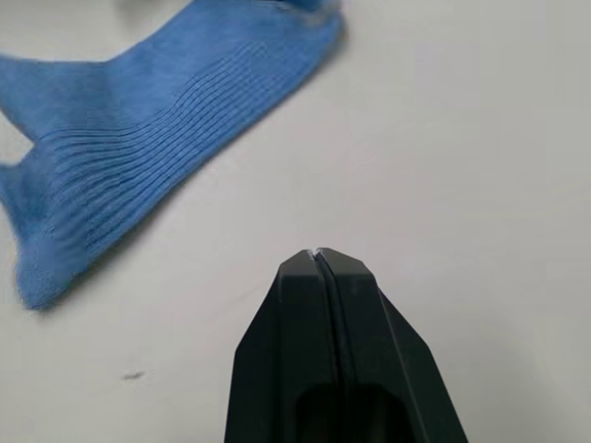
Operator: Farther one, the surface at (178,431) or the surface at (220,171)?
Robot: surface at (220,171)
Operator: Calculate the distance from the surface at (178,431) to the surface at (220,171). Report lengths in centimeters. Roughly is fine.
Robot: 9
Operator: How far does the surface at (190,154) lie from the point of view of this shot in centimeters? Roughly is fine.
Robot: 14
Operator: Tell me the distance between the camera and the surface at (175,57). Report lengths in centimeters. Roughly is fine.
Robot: 17
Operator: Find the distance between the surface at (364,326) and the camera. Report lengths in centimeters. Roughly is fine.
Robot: 7
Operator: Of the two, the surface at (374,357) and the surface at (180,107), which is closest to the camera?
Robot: surface at (374,357)
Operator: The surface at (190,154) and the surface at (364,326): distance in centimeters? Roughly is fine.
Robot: 10
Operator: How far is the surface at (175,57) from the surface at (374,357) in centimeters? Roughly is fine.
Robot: 16
